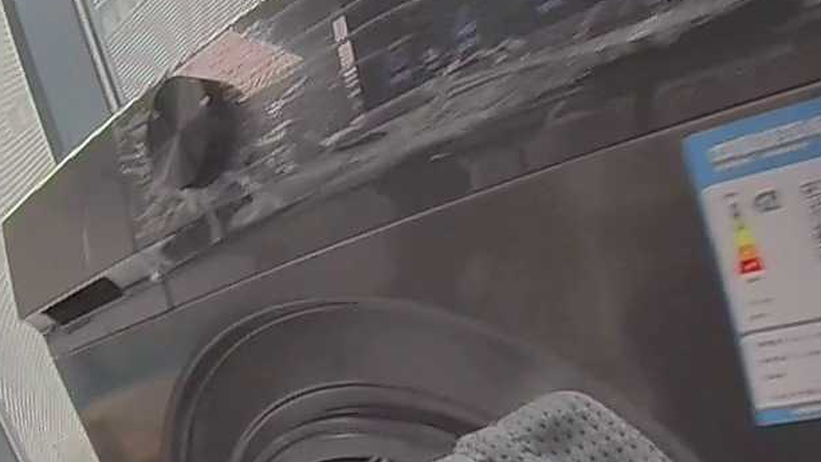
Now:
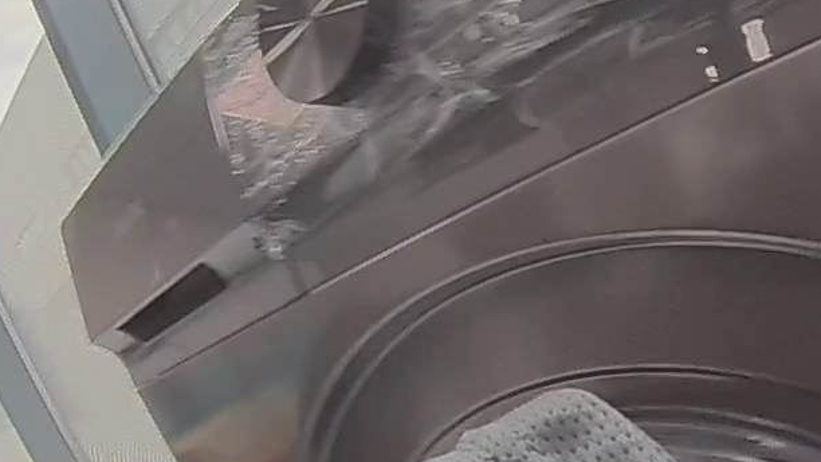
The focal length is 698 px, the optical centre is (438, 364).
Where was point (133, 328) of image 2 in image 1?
[54, 313]
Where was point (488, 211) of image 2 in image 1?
[282, 273]
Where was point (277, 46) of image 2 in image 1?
[156, 149]
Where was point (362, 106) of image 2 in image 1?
[208, 194]
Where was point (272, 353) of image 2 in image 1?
[151, 346]
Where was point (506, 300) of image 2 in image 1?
[296, 330]
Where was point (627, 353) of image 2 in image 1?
[368, 375]
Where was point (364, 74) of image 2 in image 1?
[208, 175]
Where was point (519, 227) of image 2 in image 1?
[300, 286]
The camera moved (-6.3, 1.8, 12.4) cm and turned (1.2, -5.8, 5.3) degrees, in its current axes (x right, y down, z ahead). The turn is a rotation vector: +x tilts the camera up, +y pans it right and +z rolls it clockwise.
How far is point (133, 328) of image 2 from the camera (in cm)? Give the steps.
Match in image 1: (54, 313)
Lens distortion: too large to triangulate
Estimated depth ≈ 39.3 cm
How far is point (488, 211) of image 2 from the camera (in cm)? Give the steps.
Match in image 1: (282, 273)
Lens distortion: small
With the camera's turn undone = (282, 273) rotated by (-1.2, 5.8, -5.3) degrees = (348, 301)
Parallax in x = 348 − 488 = -140 px
Pixels from centre = 348 − 438 = -90 px
Depth = (focal length × move right − pixels from centre × move ahead) / parallax = (698 × (-6.3) − (-90) × 12.4) / (-140) = (-4397.4 − (-1116)) / (-140) = -3281.4 / (-140) = 23.4 cm
